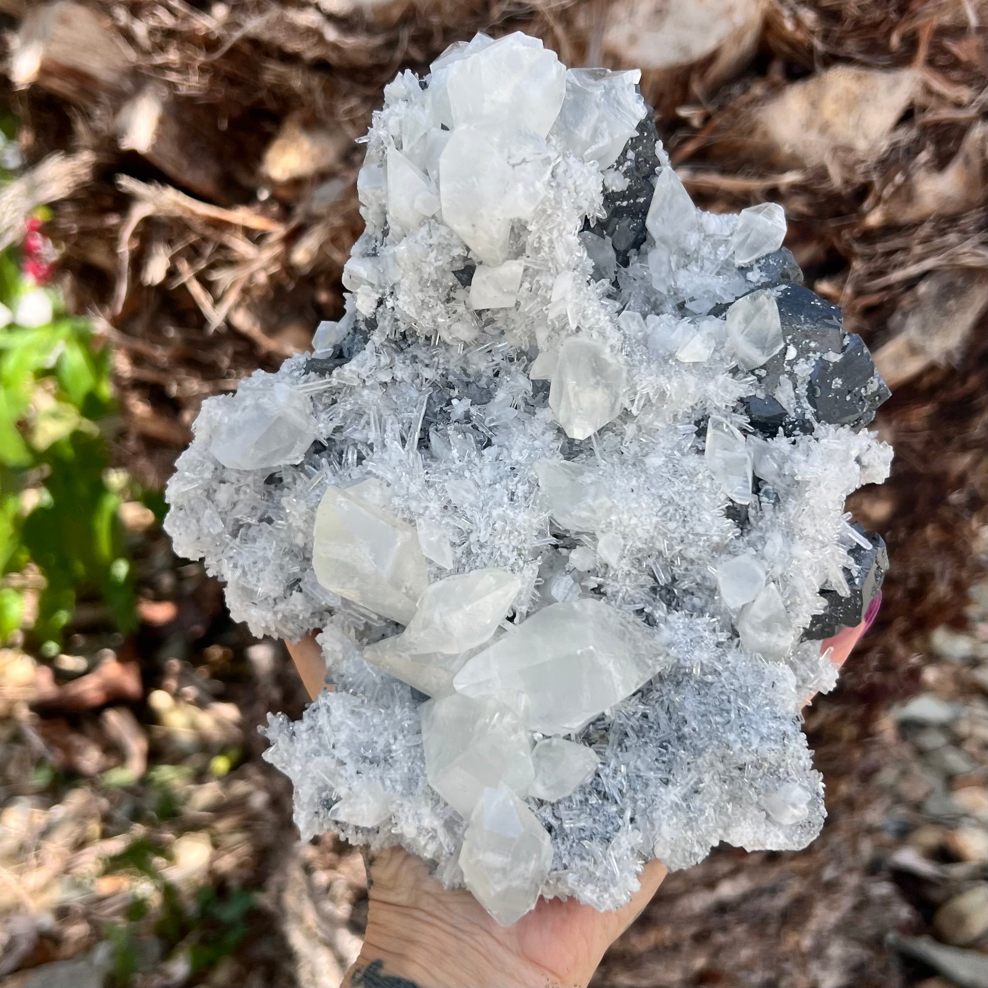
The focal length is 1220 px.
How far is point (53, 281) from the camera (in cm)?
44.5
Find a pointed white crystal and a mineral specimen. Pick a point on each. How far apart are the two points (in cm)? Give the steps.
Pointed white crystal: at (566, 664), depth ~ 27.7 cm
Mineral specimen: at (546, 497), depth ~ 29.6 cm
Gap across the image ~ 3.8 cm
Depth gap = 29.6 - 27.7 = 1.9 cm
Distance = sqrt(gap across the image**2 + depth gap**2) = sqrt(3.8**2 + 1.9**2) = 4.2 cm
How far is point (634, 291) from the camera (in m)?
0.32
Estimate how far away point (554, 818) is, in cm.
28.2
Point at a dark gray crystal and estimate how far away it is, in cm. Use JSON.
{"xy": [634, 194], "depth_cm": 31.3}
